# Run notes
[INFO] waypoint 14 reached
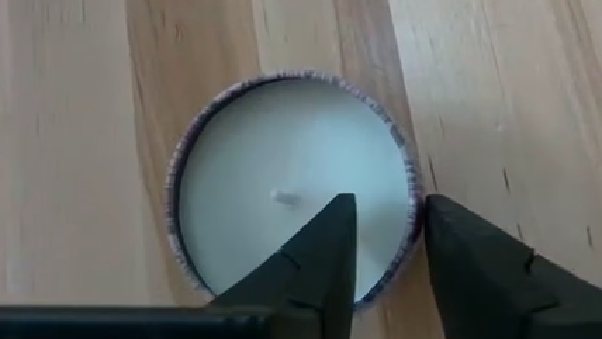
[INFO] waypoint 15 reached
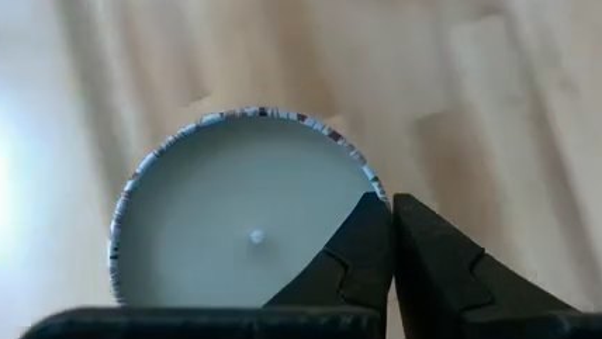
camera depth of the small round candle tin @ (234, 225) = 0.11 m
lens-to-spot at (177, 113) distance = 0.35 m
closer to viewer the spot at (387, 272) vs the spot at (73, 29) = The spot at (387, 272)
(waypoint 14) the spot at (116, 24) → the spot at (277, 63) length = 0.06 m
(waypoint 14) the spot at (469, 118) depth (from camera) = 0.13 m
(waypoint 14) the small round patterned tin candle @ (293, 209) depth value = 0.11 m
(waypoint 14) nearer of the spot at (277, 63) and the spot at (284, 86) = The spot at (284, 86)
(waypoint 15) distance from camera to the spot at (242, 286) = 0.11 m
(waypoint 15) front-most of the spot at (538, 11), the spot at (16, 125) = The spot at (538, 11)
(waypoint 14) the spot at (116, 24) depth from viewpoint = 0.16 m
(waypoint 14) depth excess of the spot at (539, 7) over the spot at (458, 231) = 0.05 m
